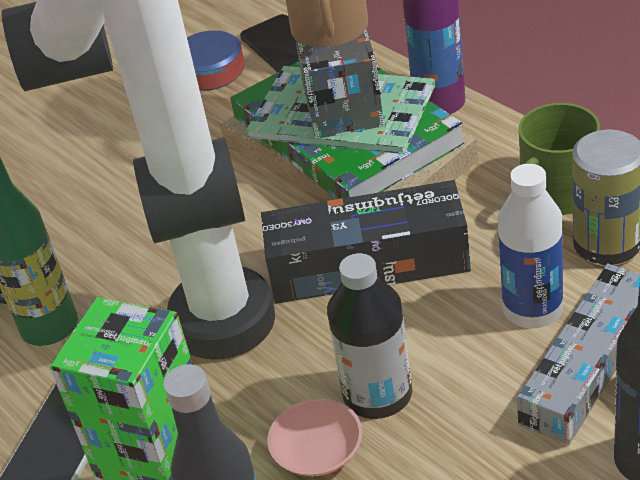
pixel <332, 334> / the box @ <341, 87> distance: 0.3 m
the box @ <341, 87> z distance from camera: 1.3 m
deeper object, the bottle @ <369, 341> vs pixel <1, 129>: pixel <1, 129>
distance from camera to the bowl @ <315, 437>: 1.2 m
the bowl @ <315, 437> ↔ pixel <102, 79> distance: 0.7 m
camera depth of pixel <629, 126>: 2.4 m
